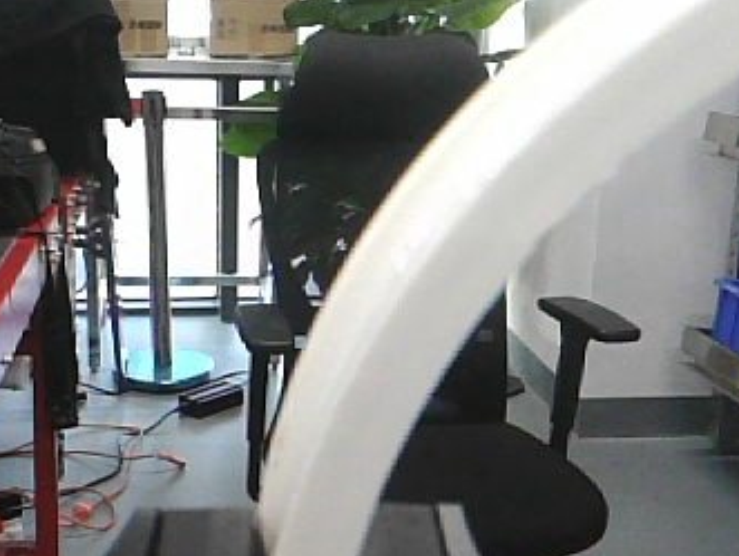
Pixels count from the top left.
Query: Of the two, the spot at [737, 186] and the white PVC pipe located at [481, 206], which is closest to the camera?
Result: The white PVC pipe located at [481, 206]
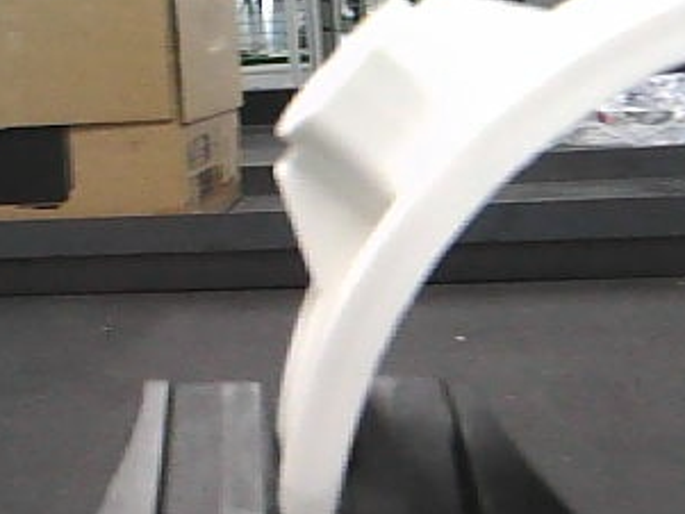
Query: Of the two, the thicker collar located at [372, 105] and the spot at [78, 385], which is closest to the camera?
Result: The thicker collar located at [372, 105]
